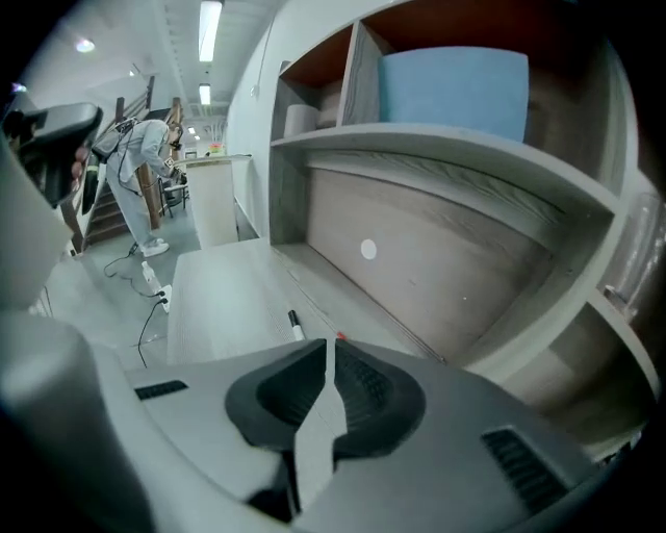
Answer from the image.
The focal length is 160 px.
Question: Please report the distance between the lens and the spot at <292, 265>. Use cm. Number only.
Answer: 47

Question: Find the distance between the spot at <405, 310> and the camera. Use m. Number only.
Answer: 0.32

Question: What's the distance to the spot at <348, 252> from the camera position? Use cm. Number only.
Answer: 44

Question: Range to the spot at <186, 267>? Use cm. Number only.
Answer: 37

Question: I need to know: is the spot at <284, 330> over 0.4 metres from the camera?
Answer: No

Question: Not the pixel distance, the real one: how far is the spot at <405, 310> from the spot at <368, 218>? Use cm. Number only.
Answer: 23

